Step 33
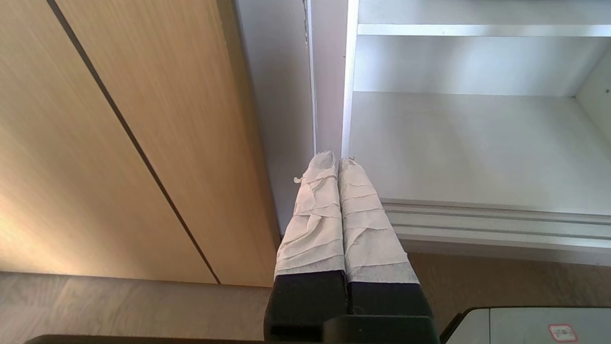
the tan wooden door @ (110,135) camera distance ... 0.652 meters
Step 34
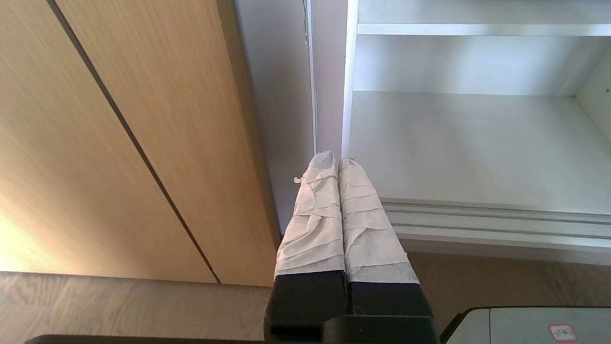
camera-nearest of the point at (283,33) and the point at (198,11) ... The point at (198,11)
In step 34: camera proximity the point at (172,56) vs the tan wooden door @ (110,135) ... The point at (172,56)
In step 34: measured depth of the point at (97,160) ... 0.716 meters
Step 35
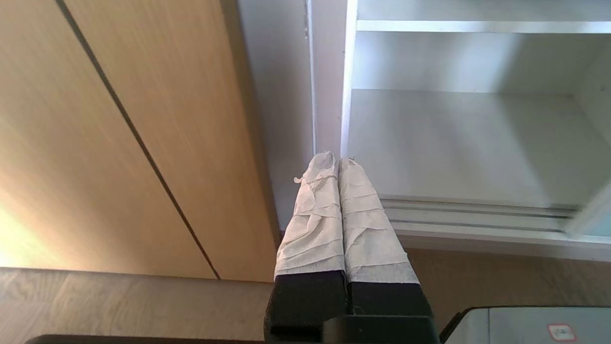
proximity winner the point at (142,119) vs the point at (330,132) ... The point at (142,119)
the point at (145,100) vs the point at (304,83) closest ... The point at (145,100)
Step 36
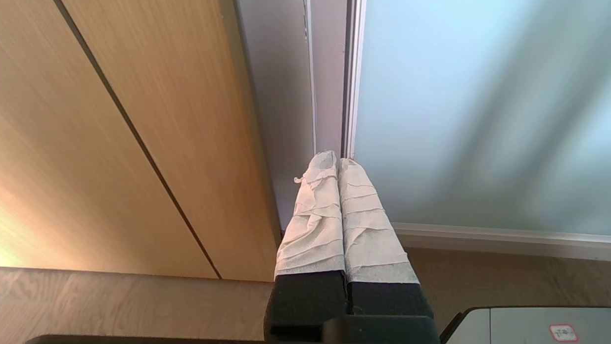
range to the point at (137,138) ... 0.669 meters
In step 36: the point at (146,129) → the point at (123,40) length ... 0.189 meters
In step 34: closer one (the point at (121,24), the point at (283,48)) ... The point at (121,24)
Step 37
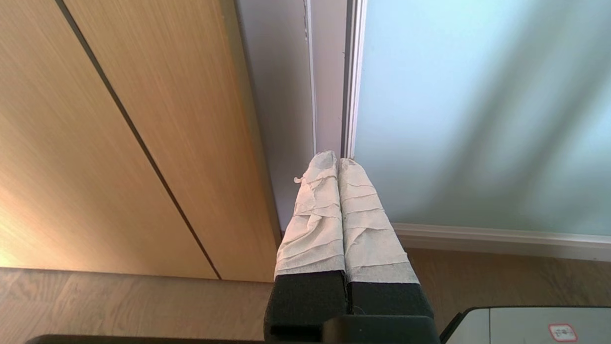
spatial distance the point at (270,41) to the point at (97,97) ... 0.340 meters
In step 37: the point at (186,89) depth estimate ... 0.565 meters
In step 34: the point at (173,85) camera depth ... 0.548 meters
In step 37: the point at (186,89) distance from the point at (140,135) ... 0.177 meters
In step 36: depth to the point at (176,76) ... 0.546 meters
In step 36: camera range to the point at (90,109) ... 0.620 meters
